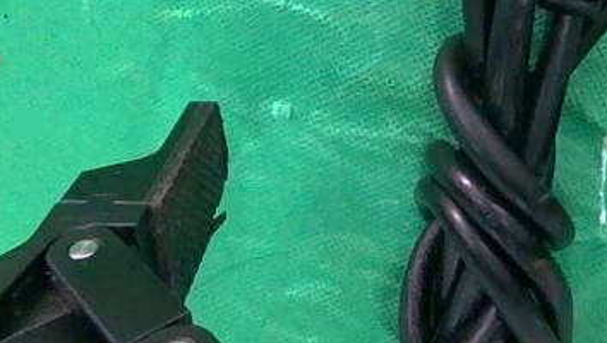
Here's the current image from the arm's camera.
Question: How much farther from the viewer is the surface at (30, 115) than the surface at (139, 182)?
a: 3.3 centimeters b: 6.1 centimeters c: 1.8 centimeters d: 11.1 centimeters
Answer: b: 6.1 centimeters

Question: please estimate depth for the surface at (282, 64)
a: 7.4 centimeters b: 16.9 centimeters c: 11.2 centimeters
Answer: b: 16.9 centimeters

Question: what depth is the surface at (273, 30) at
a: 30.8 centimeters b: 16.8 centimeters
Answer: b: 16.8 centimeters

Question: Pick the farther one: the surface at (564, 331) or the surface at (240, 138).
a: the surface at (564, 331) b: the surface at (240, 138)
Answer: b: the surface at (240, 138)

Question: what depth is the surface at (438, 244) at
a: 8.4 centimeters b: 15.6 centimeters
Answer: b: 15.6 centimeters

